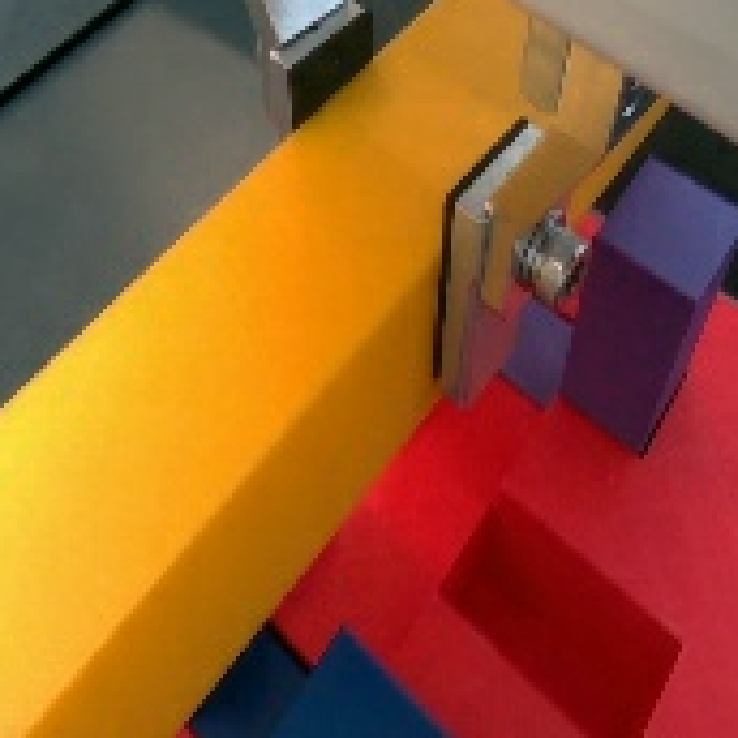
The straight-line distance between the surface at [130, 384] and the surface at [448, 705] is 11.7 centimetres.
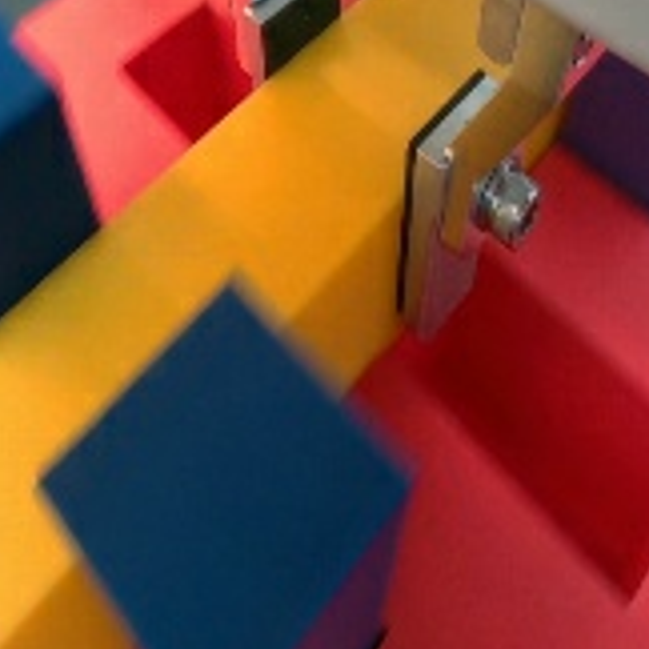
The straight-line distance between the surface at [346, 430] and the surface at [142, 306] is 5.0 centimetres.
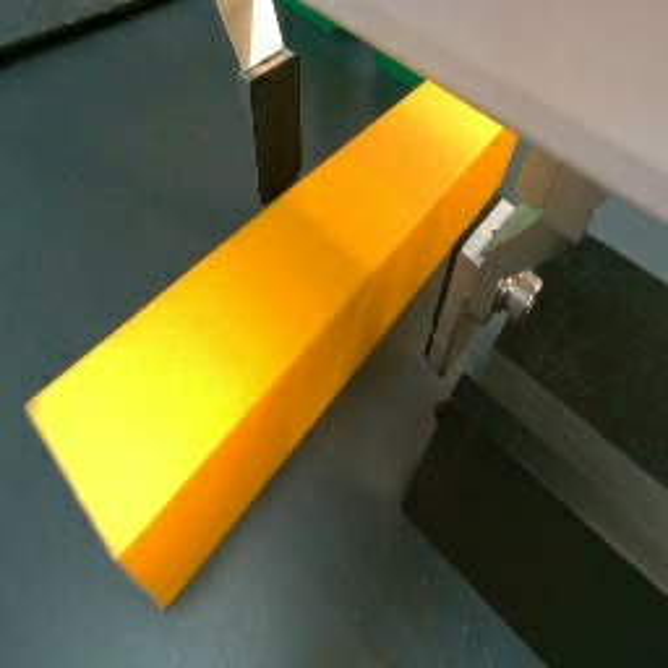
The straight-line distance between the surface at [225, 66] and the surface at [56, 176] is 10.9 centimetres.
